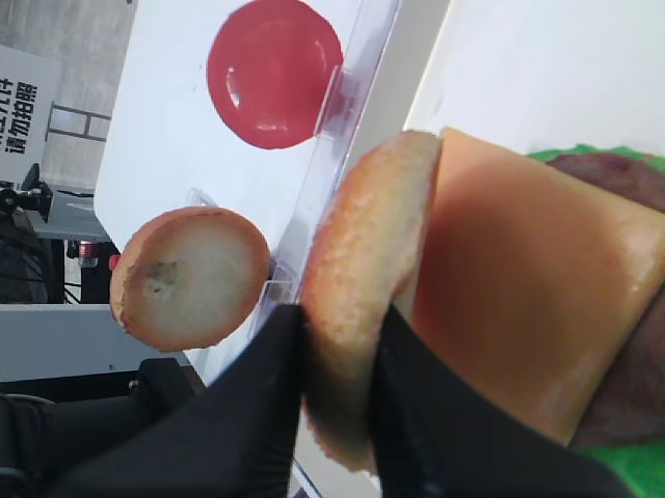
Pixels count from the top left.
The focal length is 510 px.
point (83, 18) to point (215, 155) depth separation: 148.7 inches
camera depth of point (144, 148): 22.2 inches
sensor-to-point (58, 26) distance: 169.2 inches
distance point (215, 155) to point (144, 148): 6.7 inches
